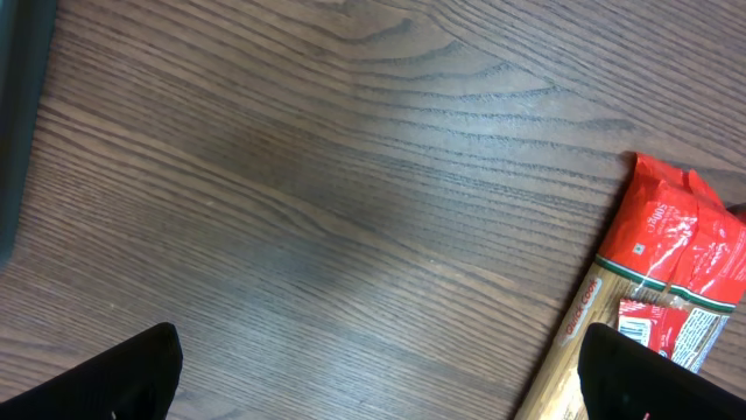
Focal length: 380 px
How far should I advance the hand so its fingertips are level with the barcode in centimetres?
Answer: Approx. 9 centimetres
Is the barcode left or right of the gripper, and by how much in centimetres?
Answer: 15 centimetres right
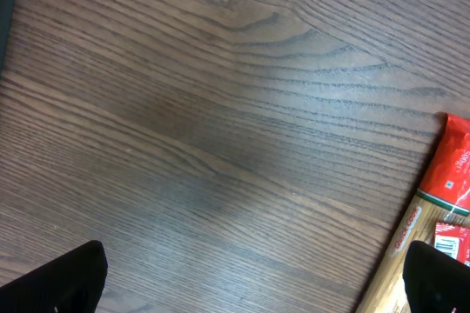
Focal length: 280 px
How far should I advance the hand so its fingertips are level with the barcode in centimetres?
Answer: Approx. 9 centimetres
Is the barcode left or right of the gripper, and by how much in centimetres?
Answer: 15 centimetres right
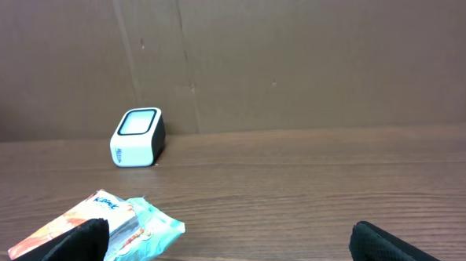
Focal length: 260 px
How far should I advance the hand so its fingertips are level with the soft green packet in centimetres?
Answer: Approx. 9 centimetres
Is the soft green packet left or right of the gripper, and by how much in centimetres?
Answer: 5 centimetres left
